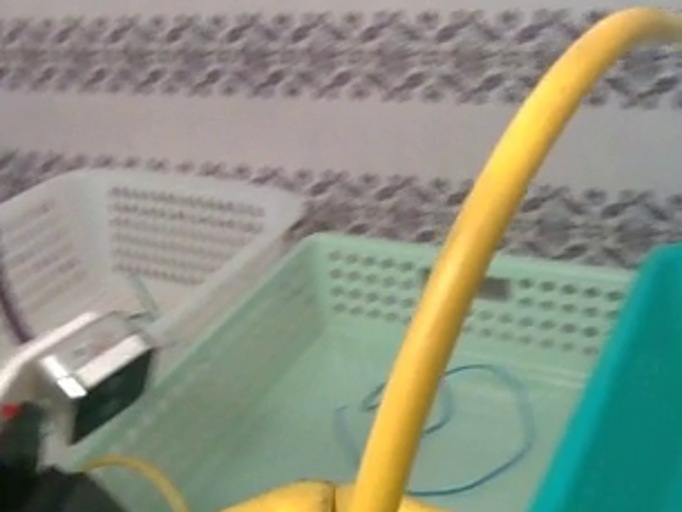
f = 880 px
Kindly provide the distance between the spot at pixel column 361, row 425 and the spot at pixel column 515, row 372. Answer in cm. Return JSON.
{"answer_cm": 11.8}
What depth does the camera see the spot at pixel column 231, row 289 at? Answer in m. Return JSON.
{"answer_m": 0.598}
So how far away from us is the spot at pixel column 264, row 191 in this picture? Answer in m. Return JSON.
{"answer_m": 0.702}
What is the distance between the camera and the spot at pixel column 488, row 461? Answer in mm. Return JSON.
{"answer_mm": 554}
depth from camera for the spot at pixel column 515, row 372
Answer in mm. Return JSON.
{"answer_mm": 628}
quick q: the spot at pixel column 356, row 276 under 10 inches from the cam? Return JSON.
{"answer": false}
